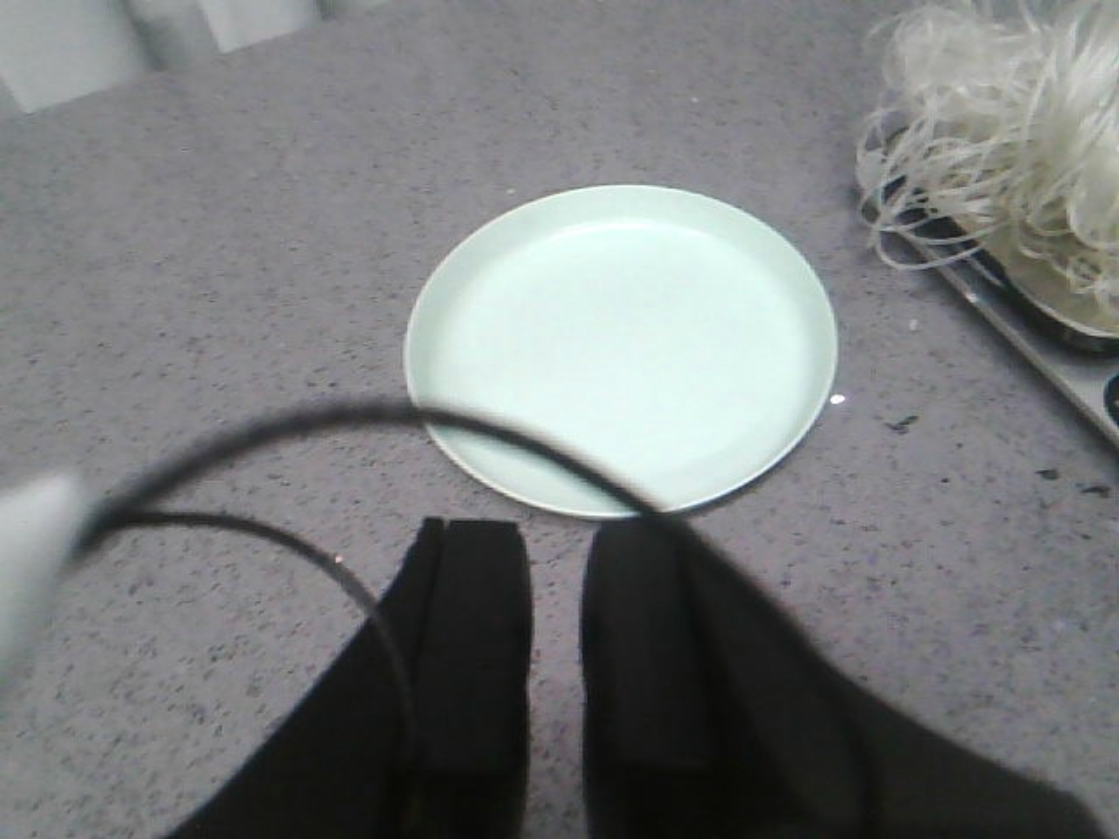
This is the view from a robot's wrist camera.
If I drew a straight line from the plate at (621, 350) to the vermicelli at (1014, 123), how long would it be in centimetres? 18.0 cm
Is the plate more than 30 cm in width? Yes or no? no
